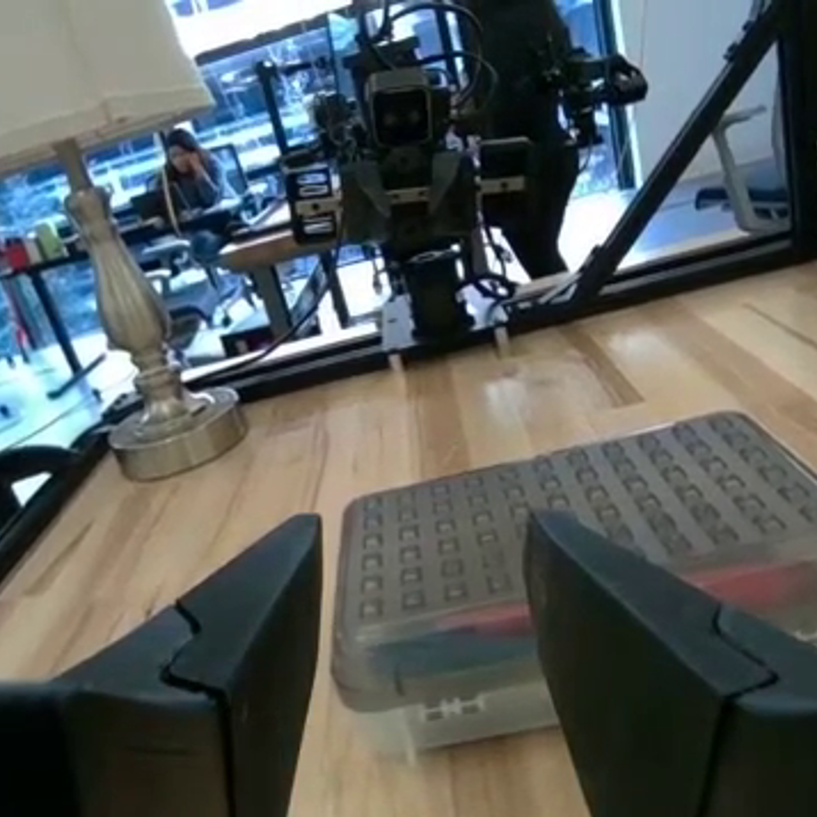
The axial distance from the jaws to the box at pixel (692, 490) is 18.3 centimeters.
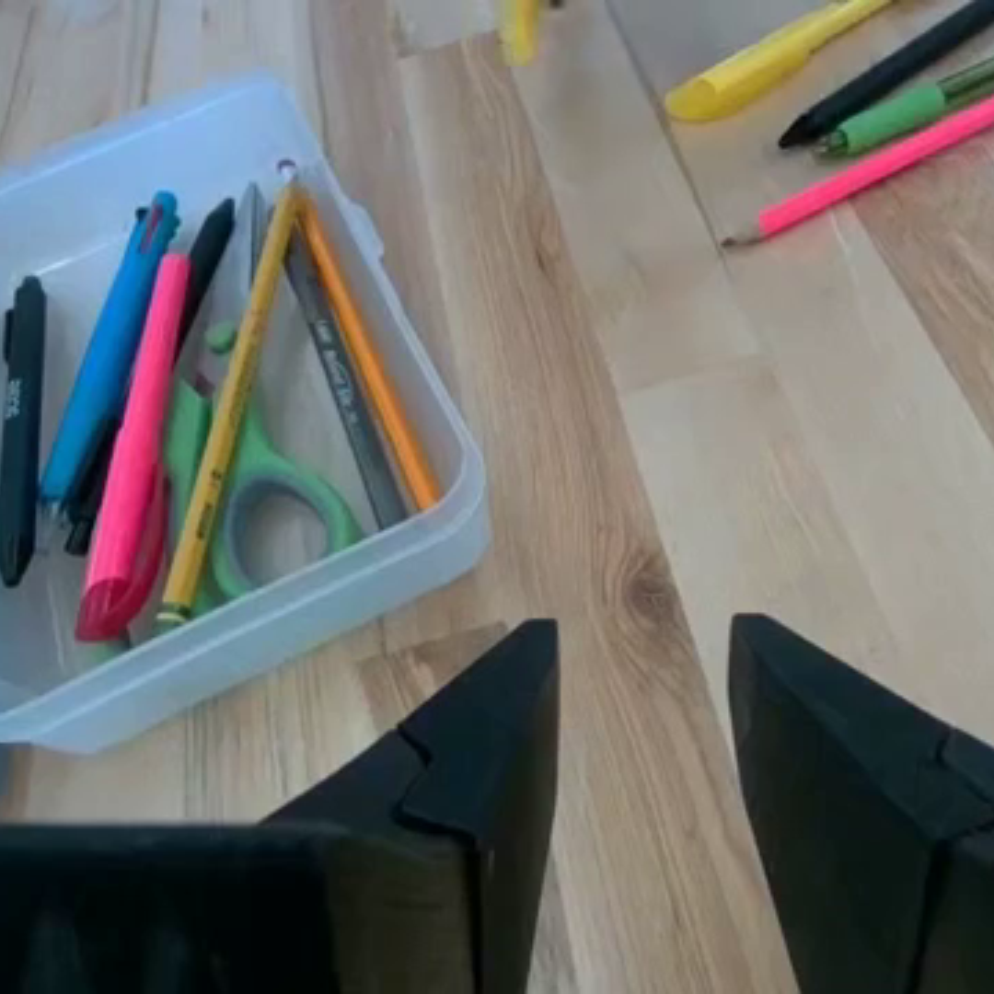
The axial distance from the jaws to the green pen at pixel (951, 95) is 21.8 centimeters.
